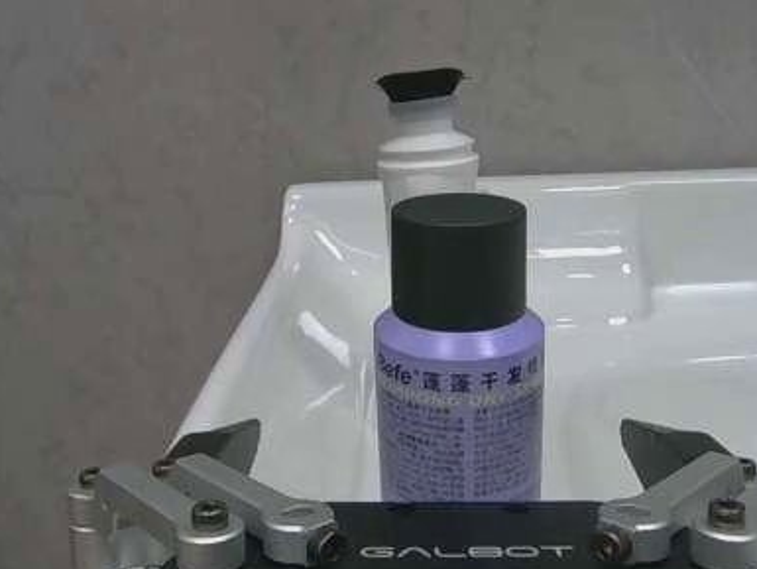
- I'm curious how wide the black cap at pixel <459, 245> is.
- In reality, the black cap at pixel <459, 245> is 3.2 cm wide.
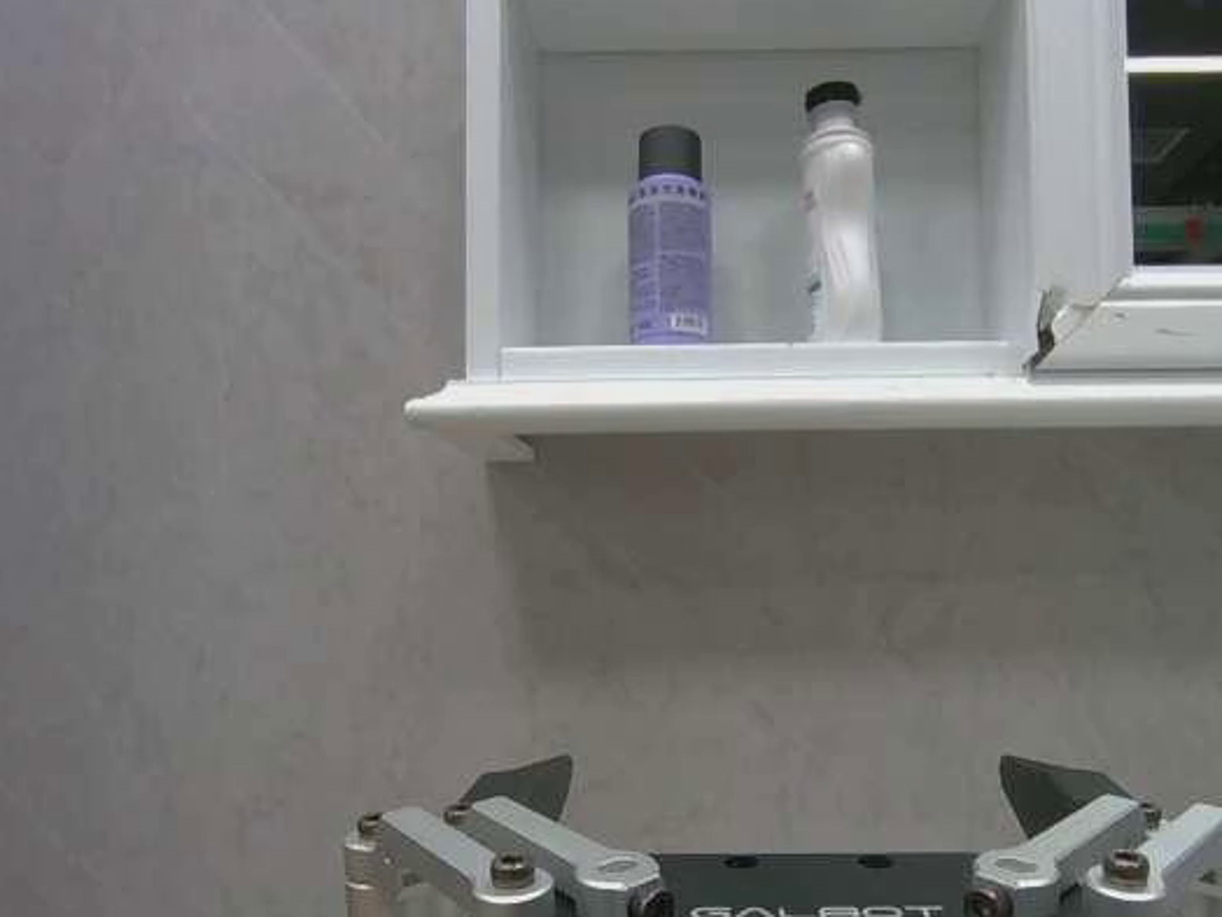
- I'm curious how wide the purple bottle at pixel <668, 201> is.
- In reality, the purple bottle at pixel <668, 201> is 4.1 cm wide.
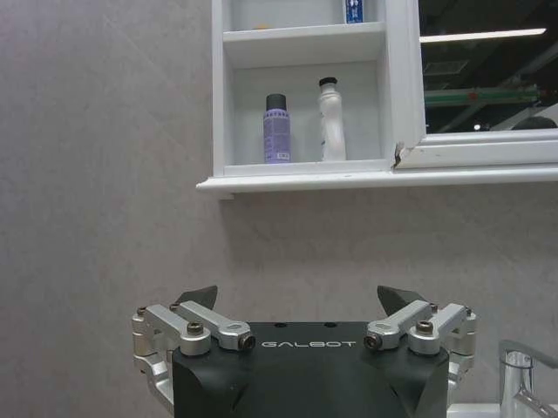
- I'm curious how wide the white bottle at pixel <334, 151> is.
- In reality, the white bottle at pixel <334, 151> is 3.5 cm wide.
